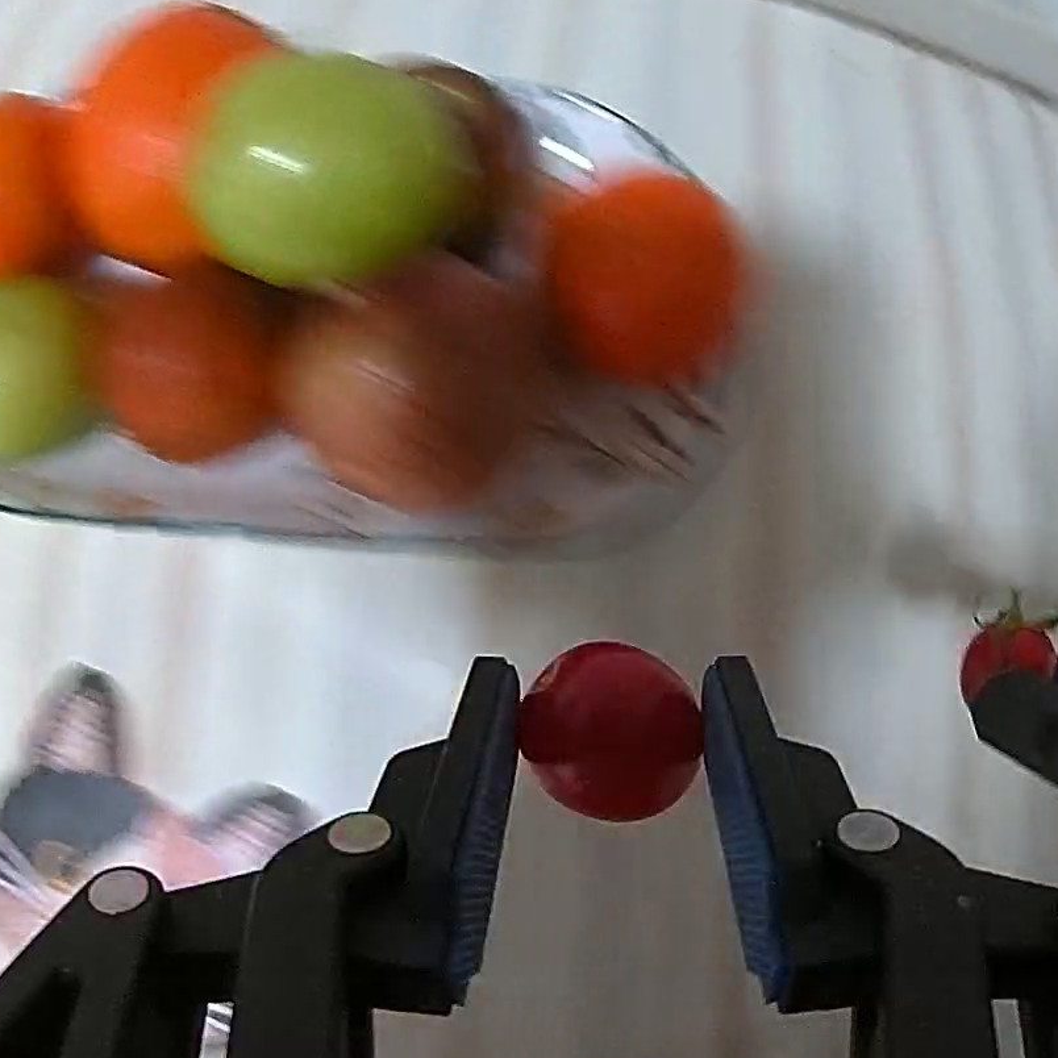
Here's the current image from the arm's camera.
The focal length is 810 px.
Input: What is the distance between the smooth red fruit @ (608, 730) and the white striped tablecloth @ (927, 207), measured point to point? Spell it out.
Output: Two hundred ninety-four millimetres
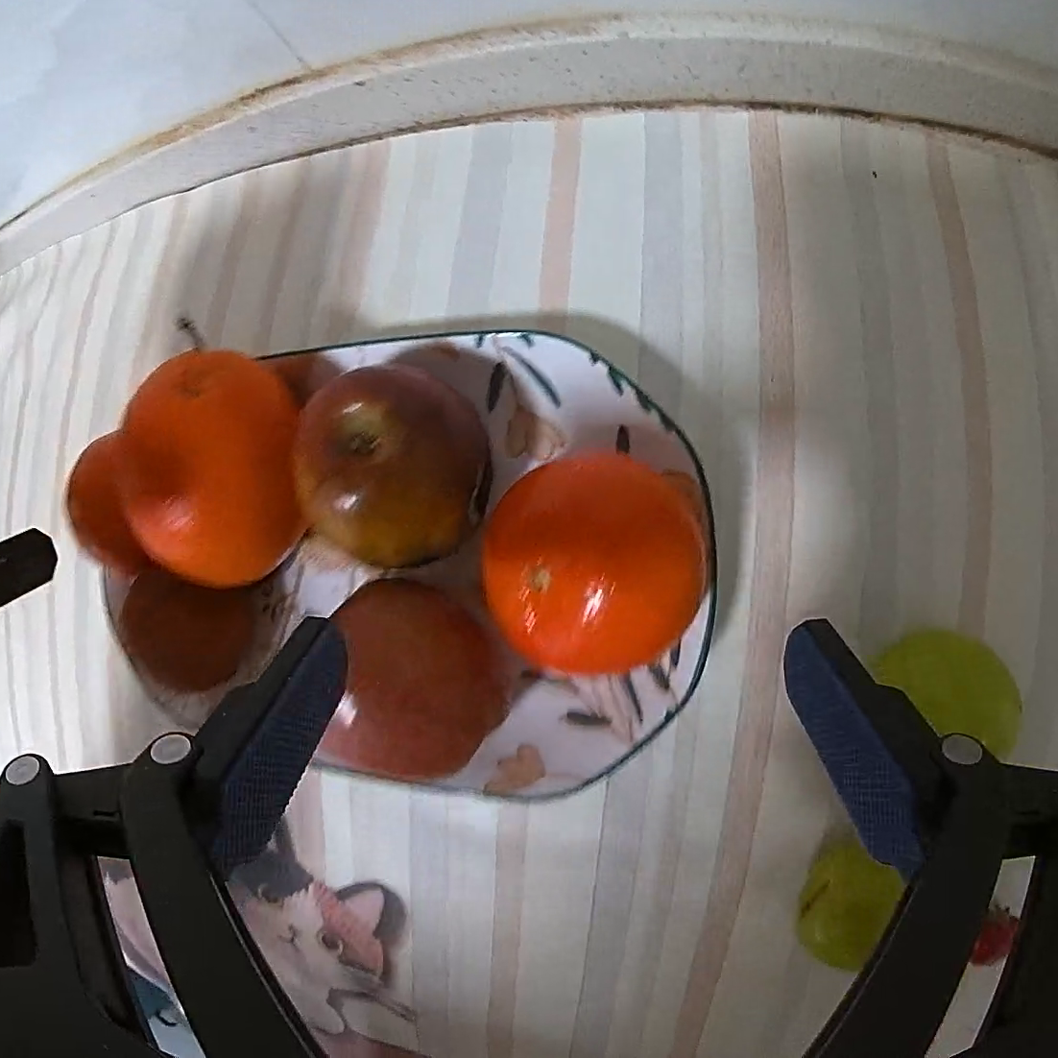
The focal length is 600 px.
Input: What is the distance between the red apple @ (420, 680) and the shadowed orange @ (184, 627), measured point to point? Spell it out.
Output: One hundred eleven millimetres
